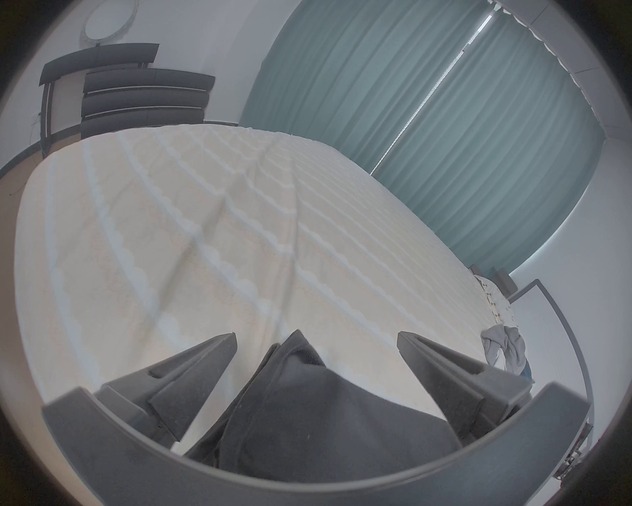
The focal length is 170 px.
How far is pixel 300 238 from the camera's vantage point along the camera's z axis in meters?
0.259

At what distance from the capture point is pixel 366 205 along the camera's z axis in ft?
1.762

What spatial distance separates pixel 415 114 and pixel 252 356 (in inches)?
68.54

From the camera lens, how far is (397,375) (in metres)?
0.183

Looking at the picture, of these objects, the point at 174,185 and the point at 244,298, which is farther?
the point at 174,185

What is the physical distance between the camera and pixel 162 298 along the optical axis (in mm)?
112

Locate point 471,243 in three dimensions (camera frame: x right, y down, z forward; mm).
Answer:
(1460, -87, 1242)

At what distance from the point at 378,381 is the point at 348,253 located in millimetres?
203

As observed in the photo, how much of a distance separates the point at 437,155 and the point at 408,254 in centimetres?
125.0

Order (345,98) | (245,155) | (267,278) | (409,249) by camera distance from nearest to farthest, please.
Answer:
1. (267,278)
2. (245,155)
3. (409,249)
4. (345,98)

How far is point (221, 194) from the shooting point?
8.89 inches

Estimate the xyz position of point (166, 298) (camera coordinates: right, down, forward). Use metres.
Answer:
(-0.129, 0.039, 0.116)

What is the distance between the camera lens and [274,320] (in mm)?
159

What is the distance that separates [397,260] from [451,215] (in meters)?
1.360

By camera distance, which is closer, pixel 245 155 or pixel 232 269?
pixel 232 269

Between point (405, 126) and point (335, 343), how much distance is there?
164.1 cm

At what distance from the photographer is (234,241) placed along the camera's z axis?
19.4 cm

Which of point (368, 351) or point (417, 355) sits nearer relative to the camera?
point (417, 355)

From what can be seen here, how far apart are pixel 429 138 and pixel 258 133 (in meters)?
1.346

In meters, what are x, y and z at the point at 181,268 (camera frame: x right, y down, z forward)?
(-0.129, 0.014, 0.138)

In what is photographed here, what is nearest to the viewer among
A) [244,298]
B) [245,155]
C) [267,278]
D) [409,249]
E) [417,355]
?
[417,355]

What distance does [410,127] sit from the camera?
3.570 ft

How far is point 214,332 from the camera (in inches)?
4.91
